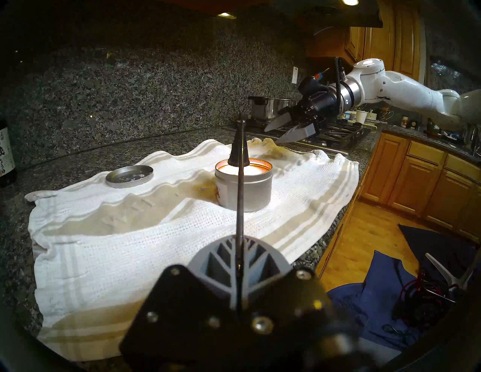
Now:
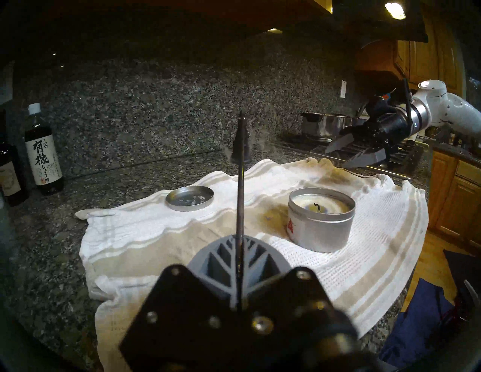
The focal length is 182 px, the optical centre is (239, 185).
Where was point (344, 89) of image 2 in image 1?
[296, 75]
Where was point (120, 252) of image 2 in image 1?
[61, 225]
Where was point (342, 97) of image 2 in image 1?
[293, 82]
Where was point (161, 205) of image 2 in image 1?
[101, 185]
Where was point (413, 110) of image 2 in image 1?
[344, 88]
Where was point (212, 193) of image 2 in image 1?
[151, 170]
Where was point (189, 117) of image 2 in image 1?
[134, 100]
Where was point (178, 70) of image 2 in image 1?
[123, 54]
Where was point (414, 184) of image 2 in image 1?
[350, 158]
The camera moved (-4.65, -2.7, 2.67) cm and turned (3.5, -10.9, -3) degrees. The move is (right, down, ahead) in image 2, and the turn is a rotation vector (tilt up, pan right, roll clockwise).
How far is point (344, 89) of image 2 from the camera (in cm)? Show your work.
Match in image 1: (296, 75)
Lens distortion: too large to triangulate
Depth ≈ 115.3 cm
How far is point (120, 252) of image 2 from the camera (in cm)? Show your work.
Match in image 1: (61, 225)
Lens distortion: too large to triangulate
Depth ≈ 19.9 cm
